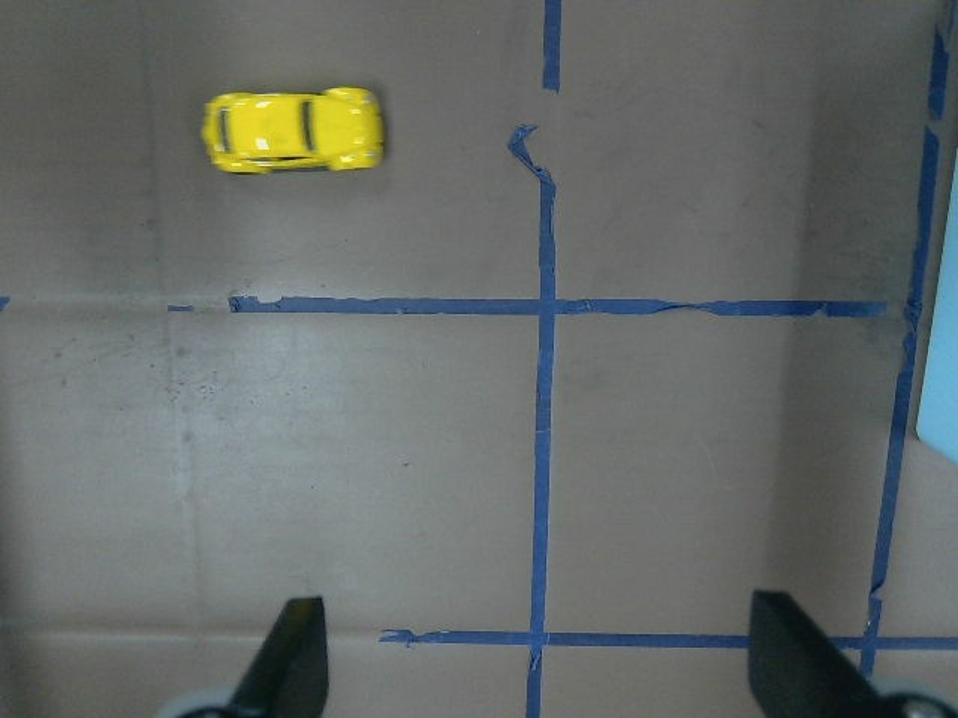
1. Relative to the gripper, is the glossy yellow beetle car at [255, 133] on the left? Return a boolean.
True
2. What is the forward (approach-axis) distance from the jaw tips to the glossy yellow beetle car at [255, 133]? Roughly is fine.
Roughly 28 cm.
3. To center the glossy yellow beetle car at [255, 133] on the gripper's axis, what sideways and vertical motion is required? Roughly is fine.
Left 15 cm, up 17 cm.
